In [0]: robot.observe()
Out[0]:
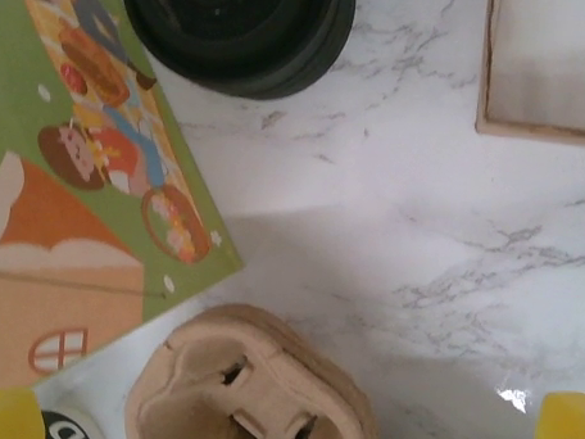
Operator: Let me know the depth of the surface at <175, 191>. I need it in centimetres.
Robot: 24.3 cm
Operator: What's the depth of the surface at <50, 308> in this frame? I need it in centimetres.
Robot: 15.4 cm
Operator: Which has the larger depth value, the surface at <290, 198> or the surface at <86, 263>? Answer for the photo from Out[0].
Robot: the surface at <290, 198>
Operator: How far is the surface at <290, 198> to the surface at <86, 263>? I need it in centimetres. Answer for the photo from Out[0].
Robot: 11.4 cm
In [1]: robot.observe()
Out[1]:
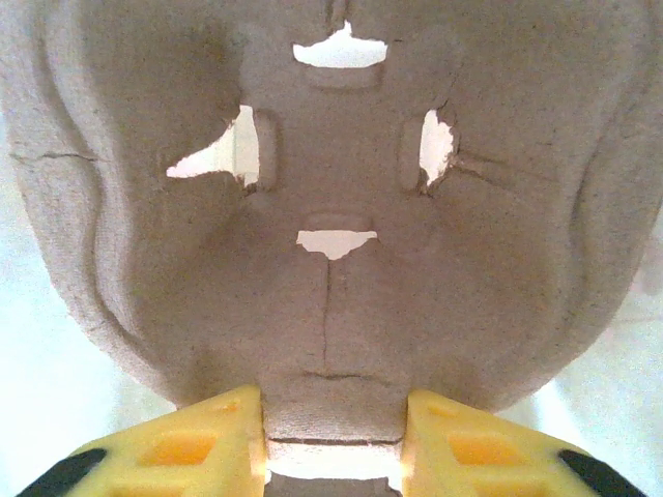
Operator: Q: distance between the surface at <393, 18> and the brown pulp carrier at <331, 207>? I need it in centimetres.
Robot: 4.3 cm
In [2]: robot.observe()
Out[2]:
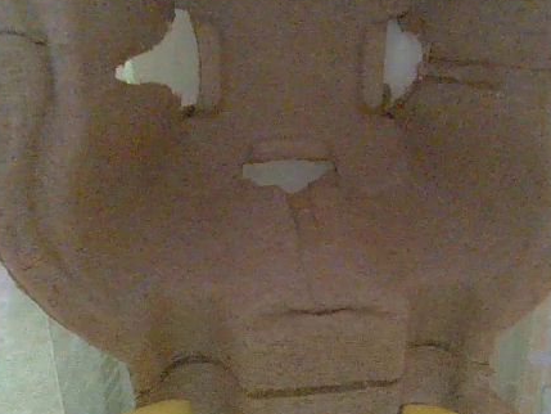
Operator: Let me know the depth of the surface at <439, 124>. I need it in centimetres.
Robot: 11.2 cm
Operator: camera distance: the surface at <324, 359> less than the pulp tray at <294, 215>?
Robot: yes
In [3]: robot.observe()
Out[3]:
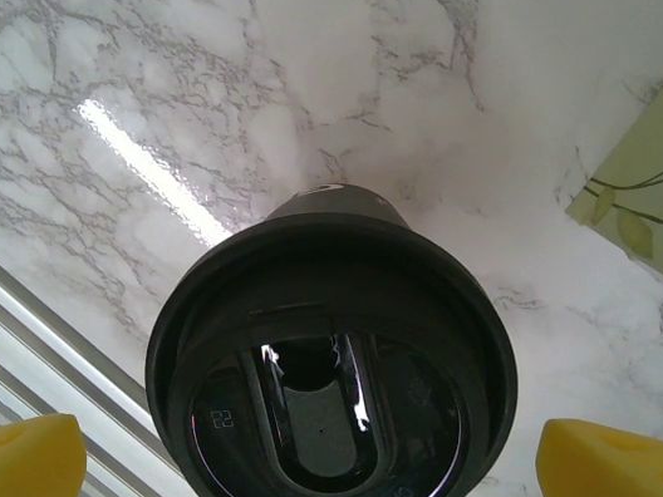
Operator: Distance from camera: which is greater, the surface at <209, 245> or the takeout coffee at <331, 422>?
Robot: the surface at <209, 245>
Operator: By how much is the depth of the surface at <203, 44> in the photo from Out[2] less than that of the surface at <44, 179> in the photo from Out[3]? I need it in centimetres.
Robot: 9.9 cm
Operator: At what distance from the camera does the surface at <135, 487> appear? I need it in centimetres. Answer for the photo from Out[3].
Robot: 27.0 cm
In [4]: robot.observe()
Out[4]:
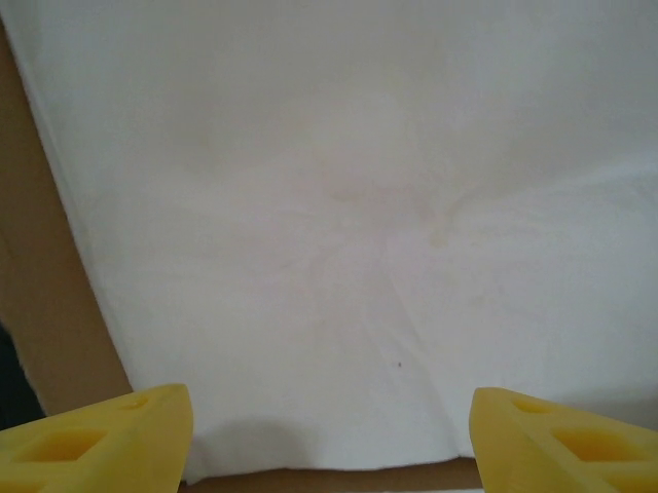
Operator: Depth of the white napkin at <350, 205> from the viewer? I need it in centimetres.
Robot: 13.2 cm
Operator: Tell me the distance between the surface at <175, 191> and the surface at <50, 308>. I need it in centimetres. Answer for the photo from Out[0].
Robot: 9.9 cm
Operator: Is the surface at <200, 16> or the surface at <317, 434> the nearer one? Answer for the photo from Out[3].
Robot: the surface at <317, 434>
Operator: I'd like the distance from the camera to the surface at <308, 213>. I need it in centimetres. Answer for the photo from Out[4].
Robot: 13.4 cm
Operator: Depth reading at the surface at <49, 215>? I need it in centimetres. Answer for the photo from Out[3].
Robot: 22.0 cm
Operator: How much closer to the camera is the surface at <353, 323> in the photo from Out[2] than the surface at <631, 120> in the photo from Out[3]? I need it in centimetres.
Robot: 10.9 cm
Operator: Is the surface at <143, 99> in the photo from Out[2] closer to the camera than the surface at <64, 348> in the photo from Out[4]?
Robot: yes
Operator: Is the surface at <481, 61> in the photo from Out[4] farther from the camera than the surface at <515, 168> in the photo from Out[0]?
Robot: no
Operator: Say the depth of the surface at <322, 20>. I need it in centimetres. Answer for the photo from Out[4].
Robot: 11.4 cm
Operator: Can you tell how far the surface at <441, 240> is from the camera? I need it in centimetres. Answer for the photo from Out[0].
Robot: 23.9 cm
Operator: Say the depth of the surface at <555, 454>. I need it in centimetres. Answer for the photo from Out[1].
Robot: 6.3 cm
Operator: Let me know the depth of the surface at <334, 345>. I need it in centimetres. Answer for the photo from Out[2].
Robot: 9.2 cm
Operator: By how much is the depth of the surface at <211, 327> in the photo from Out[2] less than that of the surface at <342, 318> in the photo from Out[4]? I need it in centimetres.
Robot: 4.9 cm
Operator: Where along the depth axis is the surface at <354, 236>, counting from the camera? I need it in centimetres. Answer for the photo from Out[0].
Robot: 25.2 cm
